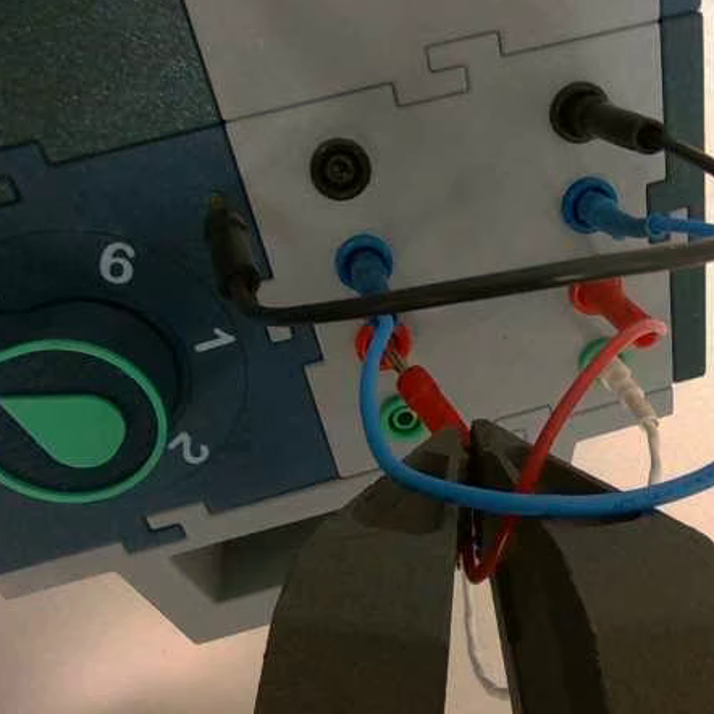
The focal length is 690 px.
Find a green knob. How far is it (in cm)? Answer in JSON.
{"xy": [54, 424], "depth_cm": 14.5}
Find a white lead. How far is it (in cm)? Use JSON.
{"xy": [635, 399], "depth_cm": 17.6}
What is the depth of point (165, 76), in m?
0.139
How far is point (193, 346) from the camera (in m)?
0.165
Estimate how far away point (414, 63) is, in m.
0.146
